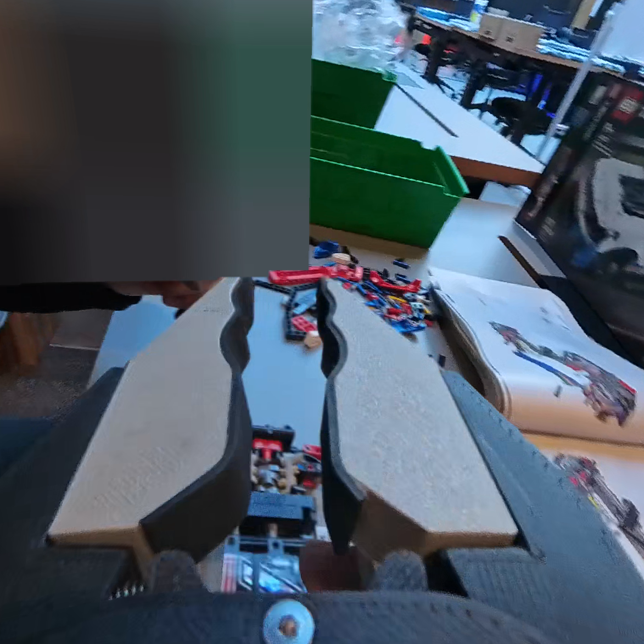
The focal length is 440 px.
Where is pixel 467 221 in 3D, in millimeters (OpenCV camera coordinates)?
(261, -182, 833)

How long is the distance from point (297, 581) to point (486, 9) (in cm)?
534.0

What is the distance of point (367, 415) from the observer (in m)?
0.084

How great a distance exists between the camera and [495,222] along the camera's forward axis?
33.98 inches

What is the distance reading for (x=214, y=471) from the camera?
0.231 ft

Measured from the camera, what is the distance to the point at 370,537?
71 mm

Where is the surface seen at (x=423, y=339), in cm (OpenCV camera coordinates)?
(11.5, 2.1, 52.4)

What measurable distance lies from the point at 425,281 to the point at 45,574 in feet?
1.986

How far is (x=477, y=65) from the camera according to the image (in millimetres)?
3468

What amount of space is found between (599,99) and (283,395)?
2.313ft

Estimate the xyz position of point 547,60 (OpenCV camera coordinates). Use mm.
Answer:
(1354, -1583, 2823)

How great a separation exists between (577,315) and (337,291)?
0.636 meters

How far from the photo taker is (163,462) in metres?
0.072

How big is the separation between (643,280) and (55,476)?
28.09 inches

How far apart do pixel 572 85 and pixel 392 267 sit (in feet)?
10.139

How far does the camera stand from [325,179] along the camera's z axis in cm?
63.0

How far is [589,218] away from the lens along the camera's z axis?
720mm

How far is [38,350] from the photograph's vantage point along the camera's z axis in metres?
1.151
